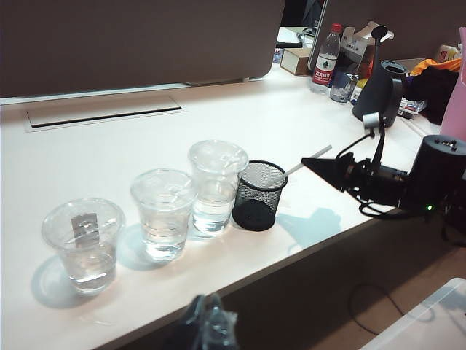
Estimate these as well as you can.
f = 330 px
1. Report the depth value at the bottle at pixel <329, 51>. In cm, please. Just the number.
116.7
2. What's the minimum gripper opening that fits around the bottle at pixel <329, 51> (cm)? Just the number.
6.6
3. What is the maximum extent of the medium cup at pixel <81, 229> (cm)? Just the number.
12.0
4. Can you tell how far the medium cup at pixel <81, 229> is from the camera (cm)? Just the number.
42.3
